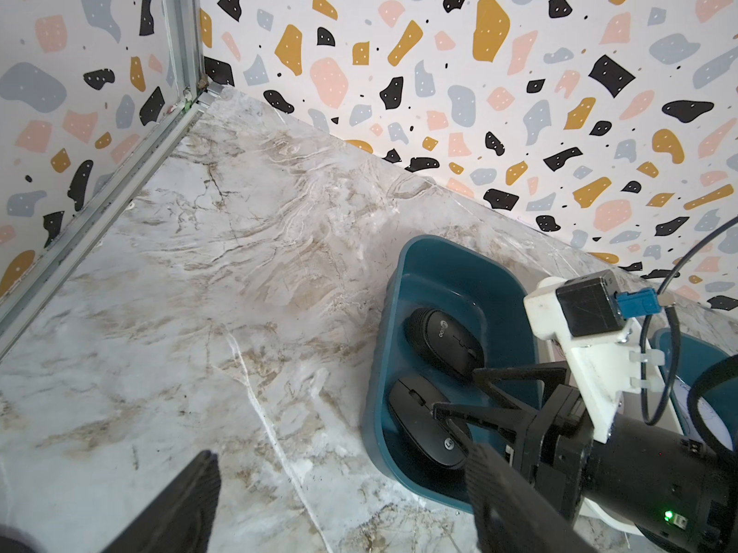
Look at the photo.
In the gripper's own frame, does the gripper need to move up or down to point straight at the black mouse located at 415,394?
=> down
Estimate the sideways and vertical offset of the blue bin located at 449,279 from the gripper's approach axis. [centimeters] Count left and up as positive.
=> -14.0, -7.8
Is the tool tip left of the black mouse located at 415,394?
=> yes
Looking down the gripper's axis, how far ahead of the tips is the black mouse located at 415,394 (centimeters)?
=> 16.6
